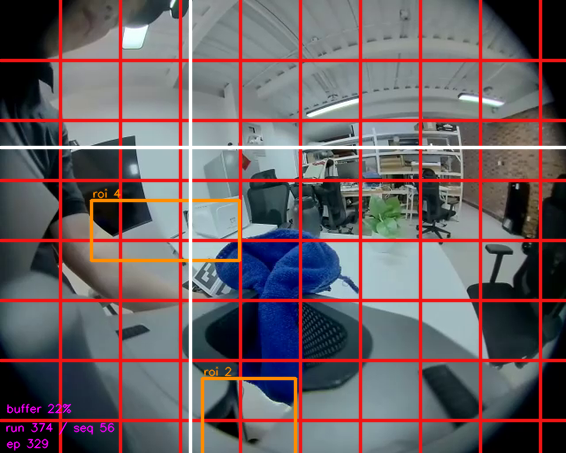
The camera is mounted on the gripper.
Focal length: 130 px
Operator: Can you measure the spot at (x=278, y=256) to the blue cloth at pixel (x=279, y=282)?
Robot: 0.023 m
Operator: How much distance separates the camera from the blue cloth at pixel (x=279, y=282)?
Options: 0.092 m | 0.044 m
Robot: 0.092 m
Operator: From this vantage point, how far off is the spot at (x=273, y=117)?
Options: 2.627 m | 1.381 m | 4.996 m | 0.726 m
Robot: 2.627 m
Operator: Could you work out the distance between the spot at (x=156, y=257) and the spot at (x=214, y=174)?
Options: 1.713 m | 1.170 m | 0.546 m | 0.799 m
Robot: 1.170 m
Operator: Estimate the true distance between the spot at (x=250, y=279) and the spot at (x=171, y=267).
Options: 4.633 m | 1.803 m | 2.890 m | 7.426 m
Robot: 1.803 m
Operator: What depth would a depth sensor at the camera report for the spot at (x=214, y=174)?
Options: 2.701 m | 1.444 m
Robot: 1.444 m
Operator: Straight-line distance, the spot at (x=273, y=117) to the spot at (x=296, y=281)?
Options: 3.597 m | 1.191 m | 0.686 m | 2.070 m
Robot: 3.597 m
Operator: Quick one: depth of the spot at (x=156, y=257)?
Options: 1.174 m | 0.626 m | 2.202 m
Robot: 1.174 m
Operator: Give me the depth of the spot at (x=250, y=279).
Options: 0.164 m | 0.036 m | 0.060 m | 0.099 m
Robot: 0.099 m
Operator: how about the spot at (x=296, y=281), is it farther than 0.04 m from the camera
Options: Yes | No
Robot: Yes
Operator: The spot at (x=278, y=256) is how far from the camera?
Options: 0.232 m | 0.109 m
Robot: 0.109 m
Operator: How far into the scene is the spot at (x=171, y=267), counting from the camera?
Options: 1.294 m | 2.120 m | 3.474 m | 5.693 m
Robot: 1.294 m
